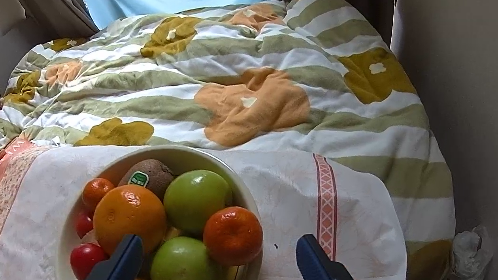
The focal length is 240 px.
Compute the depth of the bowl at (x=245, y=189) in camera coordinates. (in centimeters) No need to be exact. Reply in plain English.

The bowl at (x=245, y=189) sits 19 centimeters from the camera.

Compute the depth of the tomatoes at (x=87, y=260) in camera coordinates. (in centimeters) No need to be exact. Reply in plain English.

The tomatoes at (x=87, y=260) sits 14 centimeters from the camera.

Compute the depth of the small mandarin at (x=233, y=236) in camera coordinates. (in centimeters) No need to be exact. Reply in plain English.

The small mandarin at (x=233, y=236) sits 15 centimeters from the camera.

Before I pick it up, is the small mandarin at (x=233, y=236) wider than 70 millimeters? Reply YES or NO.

NO

